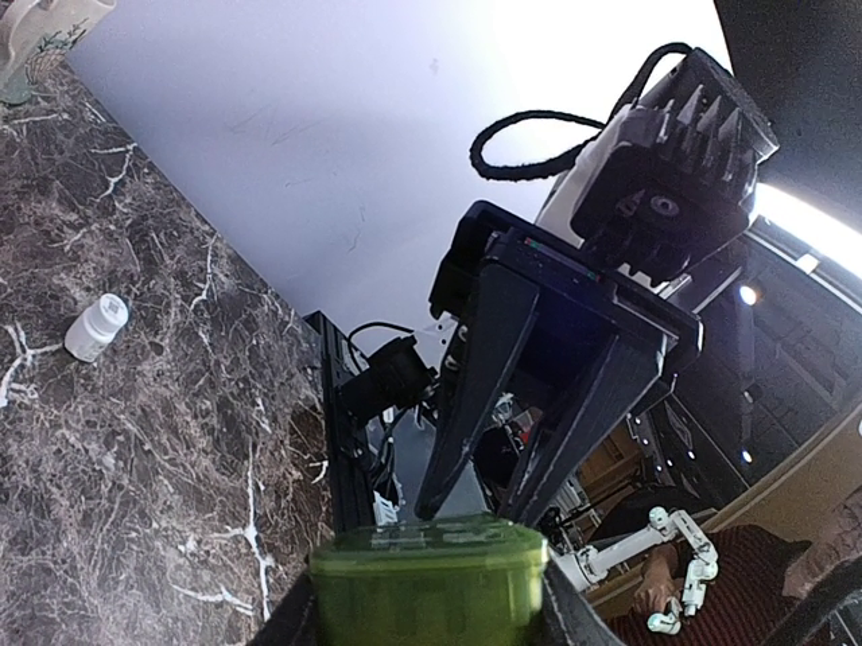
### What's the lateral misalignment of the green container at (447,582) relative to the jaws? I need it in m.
right: 0.002 m

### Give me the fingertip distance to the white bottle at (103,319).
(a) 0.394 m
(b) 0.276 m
b

